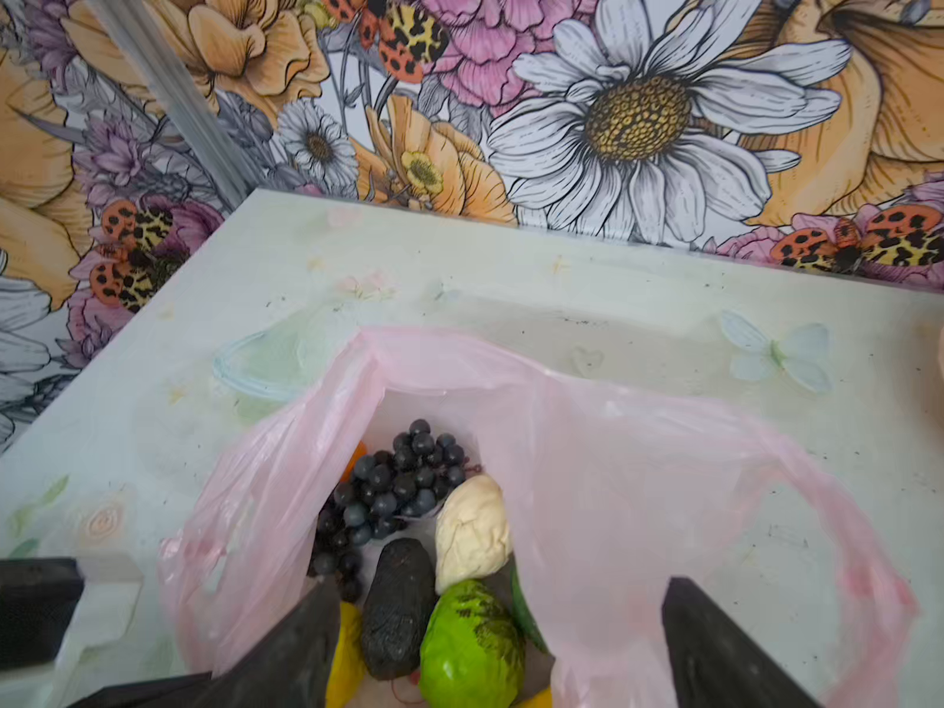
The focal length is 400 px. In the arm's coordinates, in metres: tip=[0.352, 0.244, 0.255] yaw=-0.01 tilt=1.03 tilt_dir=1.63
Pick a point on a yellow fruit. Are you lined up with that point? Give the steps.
Yellow fruit: at (347, 672)
Going straight down, the gripper lands at: (537, 629)
Offset right in the picture ≈ -0.124 m
Offset up in the picture ≈ -0.023 m
Picture right, in the arm's axes = (cos(yaw), sin(yaw)) = (cos(-0.01), sin(-0.01)) = (1.000, -0.010)
Picture up, in the arm's axes = (-sin(yaw), cos(yaw)) = (0.010, 1.000)
Move = offset right × picture right + offset up × picture up = -0.124 × (1.000, -0.010) + (-0.023) × (0.010, 1.000) = (-0.124, -0.022) m
New position = tip + move = (0.352, 0.244) + (-0.124, -0.022) = (0.228, 0.222) m
Length of the move = √((-0.124)² + (-0.022)²) = 0.126 m
Lined up (within 0.02 m)? 0.126 ≥ 0.02, so no
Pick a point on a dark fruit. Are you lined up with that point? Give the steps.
Dark fruit: at (422, 441)
Going straight down, the gripper lands at: (537, 629)
Offset right in the picture ≈ -0.087 m
Offset up in the picture ≈ 0.126 m
Picture right, in the arm's axes = (cos(yaw), sin(yaw)) = (cos(-0.01), sin(-0.01)) = (1.000, -0.010)
Picture up, in the arm's axes = (-sin(yaw), cos(yaw)) = (0.010, 1.000)
Move = offset right × picture right + offset up × picture up = -0.087 × (1.000, -0.010) + 0.126 × (0.010, 1.000) = (-0.086, 0.127) m
New position = tip + move = (0.352, 0.244) + (-0.086, 0.127) = (0.266, 0.371) m
Length of the move = √((-0.086)² + 0.127²) = 0.153 m
Lined up (within 0.02 m)? 0.153 ≥ 0.02, so no
